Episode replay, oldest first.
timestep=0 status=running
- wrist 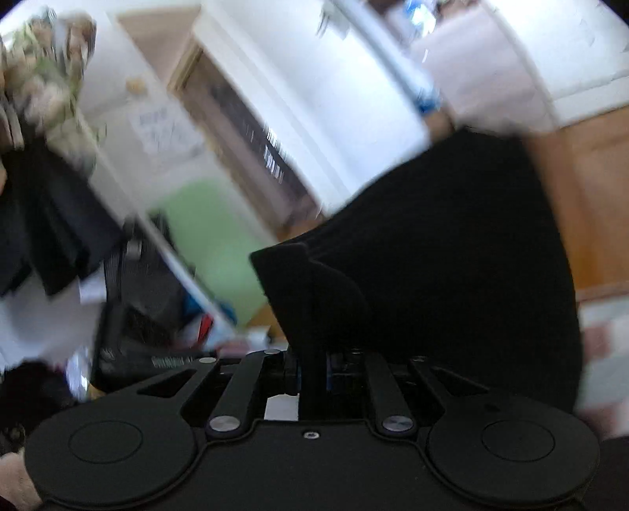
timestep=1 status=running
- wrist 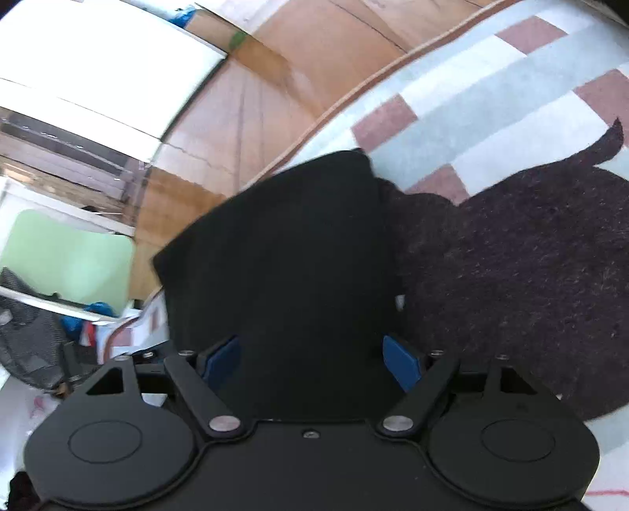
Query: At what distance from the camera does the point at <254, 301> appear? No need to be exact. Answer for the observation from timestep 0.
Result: 1.2 m
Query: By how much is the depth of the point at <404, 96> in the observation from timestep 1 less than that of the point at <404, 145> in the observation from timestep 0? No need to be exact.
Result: 1.1 m
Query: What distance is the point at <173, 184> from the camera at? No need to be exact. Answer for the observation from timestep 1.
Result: 0.9 m
